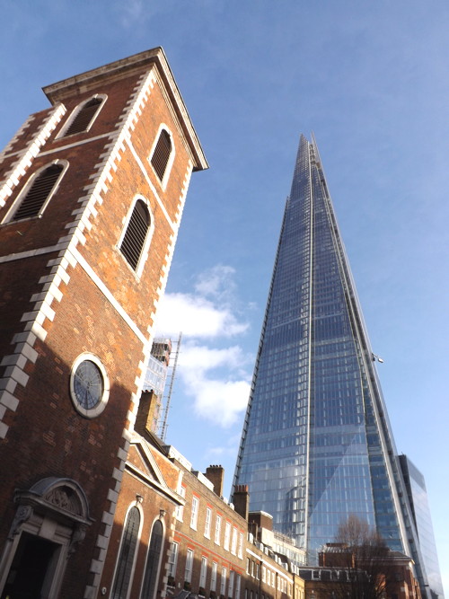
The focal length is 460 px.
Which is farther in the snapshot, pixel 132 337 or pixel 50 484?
pixel 132 337

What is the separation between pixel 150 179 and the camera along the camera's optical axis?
19.9 m

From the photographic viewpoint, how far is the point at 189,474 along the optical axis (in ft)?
93.6

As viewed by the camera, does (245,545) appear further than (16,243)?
Yes

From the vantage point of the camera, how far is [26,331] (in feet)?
38.8

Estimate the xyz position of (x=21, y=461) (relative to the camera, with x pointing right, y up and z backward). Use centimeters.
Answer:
(-479, -381, -1086)

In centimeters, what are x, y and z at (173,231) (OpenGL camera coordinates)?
(-236, 318, -2148)

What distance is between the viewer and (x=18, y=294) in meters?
13.1

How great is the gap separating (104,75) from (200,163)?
6720mm

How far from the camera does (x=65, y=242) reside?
13.8 m

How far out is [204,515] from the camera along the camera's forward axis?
30.5m

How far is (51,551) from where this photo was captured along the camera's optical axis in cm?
1199

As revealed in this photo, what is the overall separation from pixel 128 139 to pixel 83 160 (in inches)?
86.1

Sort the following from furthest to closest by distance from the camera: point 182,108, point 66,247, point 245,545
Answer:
point 245,545, point 182,108, point 66,247

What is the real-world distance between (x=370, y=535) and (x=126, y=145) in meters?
55.2

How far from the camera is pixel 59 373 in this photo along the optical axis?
41.3ft

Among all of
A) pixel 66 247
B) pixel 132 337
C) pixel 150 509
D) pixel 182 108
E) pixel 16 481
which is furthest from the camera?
pixel 182 108

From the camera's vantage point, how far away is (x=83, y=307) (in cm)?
1395

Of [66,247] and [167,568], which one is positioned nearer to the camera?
[66,247]

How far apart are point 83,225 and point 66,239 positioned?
798 millimetres

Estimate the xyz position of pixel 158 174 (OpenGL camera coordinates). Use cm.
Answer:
(-303, 574, -2120)

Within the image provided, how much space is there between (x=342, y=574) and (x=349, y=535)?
701cm

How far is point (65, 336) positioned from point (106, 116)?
37.7 ft
